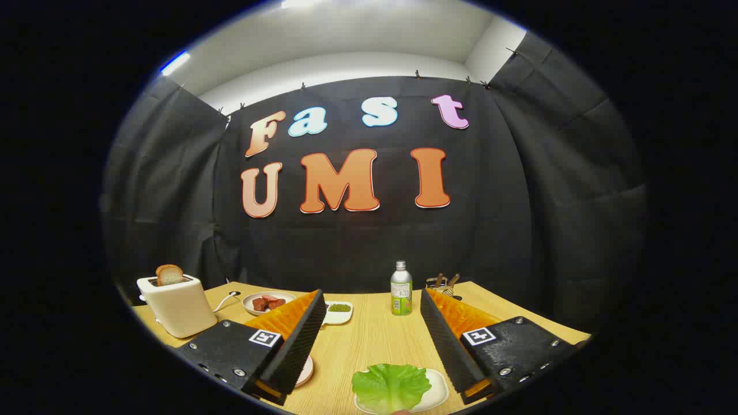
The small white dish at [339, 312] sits 52 cm from the camera.
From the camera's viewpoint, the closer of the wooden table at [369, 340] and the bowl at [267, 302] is the wooden table.
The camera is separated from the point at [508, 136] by 79 cm.
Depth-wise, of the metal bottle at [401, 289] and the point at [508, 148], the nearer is the metal bottle at [401, 289].
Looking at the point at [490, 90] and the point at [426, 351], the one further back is the point at [490, 90].
